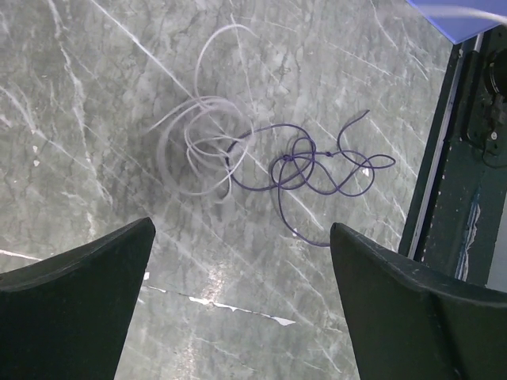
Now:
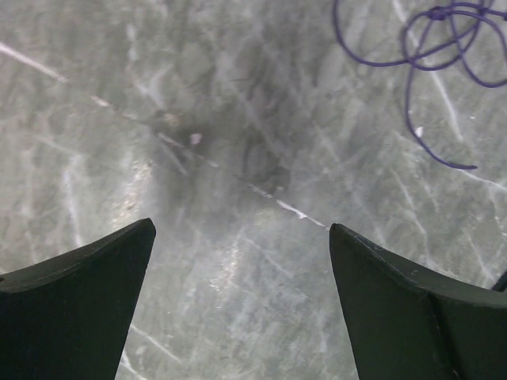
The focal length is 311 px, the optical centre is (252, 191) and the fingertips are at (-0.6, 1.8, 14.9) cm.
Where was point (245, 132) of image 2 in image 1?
[180, 262]
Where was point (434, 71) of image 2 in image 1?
[292, 191]
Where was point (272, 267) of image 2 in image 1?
[221, 354]
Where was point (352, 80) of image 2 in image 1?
[243, 211]
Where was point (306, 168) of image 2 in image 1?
[228, 274]
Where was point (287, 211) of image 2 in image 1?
[223, 308]
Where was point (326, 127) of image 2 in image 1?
[235, 244]
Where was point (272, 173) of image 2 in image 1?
[206, 285]
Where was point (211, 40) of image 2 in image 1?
[145, 210]
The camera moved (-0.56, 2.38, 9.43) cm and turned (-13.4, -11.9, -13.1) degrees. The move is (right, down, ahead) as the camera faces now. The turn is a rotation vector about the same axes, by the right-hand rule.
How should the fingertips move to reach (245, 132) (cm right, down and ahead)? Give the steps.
Same point in image 1: (180, 262)
Lens distortion: small
Without the rotation = (180, 262) rotated by (13.4, 11.9, 13.1) degrees = (241, 178)
Shift in y = 178 - 132 = 46 px
Pixels from centre = 178 - 191 = -13 px
Depth = (focal length * move down - pixels from centre * move ahead) / shift = (311 * 2.38 - (-13) * 9.43) / 46 = (740.18 - (-122.59)) / 46 = 862.77 / 46 = 18.8 cm
Right of the camera = (x - centre x) * depth / focal length = (245 - 252) * 18.8 / 311 = -0.4 cm
Down from the camera = (y - centre y) * depth / focal length = (132 - 191) * 18.8 / 311 = -3.6 cm
Offset = (right, down, depth) - fingertips = (-0.4, -3.6, 18.8) - (-0.6, 1.8, 14.9) = (0.2, -5.4, 3.9) cm
Would closing now pinch that exact spot? no
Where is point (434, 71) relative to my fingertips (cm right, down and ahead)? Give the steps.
Same point in image 1: (292, 191)
Lens distortion: small
Without the rotation = (292, 191) rotated by (13.4, 11.9, 13.1) degrees = (370, 133)
Shift in x = 370 - 434 = -64 px
Pixels from centre = 370 - 252 = 118 px
Depth = (focal length * move right - pixels from centre * move ahead) / shift = (311 * (-0.56) - 118 * 9.43) / (-64) = (-174.16 - 1112.74) / (-64) = -1286.9 / (-64) = 20.1 cm
Right of the camera ≈ 12.0 cm
Down from the camera ≈ -7.9 cm
Offset = (right, down, depth) - fingertips = (12.0, -7.9, 20.1) - (-0.6, 1.8, 14.9) = (12.6, -9.7, 5.2) cm
Would closing now pinch that exact spot? no
